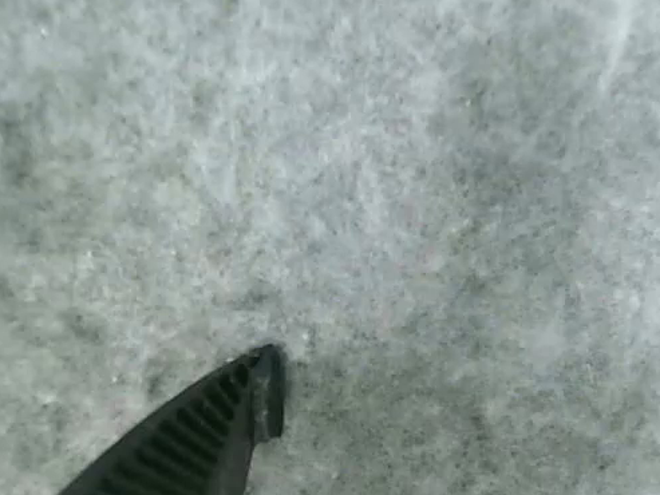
Identify whichever of the point at (564, 218) and the point at (67, 11) lies farther from the camera.

point at (564, 218)

How far from the point at (67, 11) is the point at (131, 250) in inches? Digits only.

1.6

Between the point at (564, 218) and the point at (588, 375), what's the distance in inches? Digits only.

1.5

Of the point at (609, 276) and the point at (131, 250), which one is farther from the camera?

point at (609, 276)

The point at (631, 216) is how far from the camera in inches? Digits only.

5.2

Tell me the distance from the camera to the point at (525, 55). Use inches. Digits only.

4.7

Next, the distance between the point at (525, 55) and the point at (631, 216). Use inches. Digits only.

1.7

Estimate how far from the lens the point at (588, 375) is. Use inches. Digits only.

5.4

